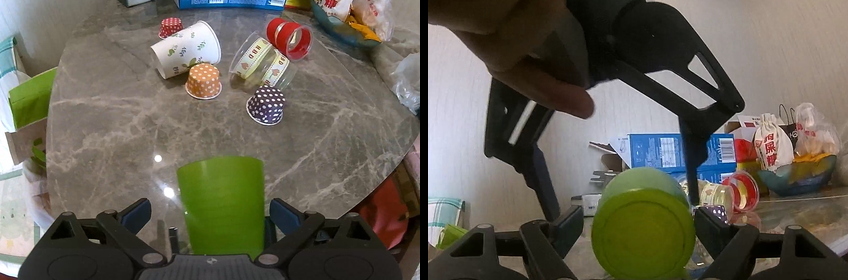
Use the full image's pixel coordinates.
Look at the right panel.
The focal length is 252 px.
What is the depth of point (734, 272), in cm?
6.1
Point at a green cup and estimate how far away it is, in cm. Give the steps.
Location: (644, 229)
Edge pixels: (592, 223), (693, 223)
Size in the image = 693 − 592 = 101 px
True size ≈ 4.8 cm
Depth = focal length × true size ÷ size in the image = 252 × 4.8 ÷ 101 = 12.0 cm
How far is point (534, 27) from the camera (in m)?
0.08
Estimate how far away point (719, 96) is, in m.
0.14
